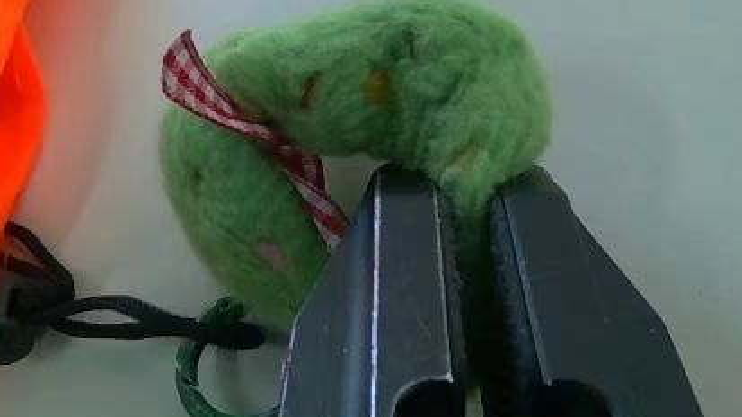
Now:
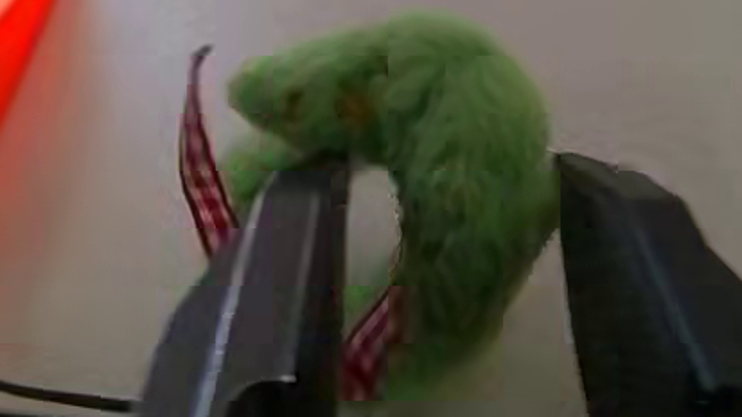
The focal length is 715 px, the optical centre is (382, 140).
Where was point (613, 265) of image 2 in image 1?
on the gripper
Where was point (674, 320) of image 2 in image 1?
on the gripper
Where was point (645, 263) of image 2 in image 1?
on the gripper
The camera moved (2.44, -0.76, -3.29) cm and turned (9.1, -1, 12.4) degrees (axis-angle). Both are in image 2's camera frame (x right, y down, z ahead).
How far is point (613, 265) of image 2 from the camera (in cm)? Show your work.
Match in image 1: it moves with the camera, so can't triangulate
Depth by eye ≈ 7.4 cm
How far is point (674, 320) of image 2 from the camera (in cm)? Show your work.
Match in image 1: it moves with the camera, so can't triangulate
Depth by eye ≈ 6.3 cm
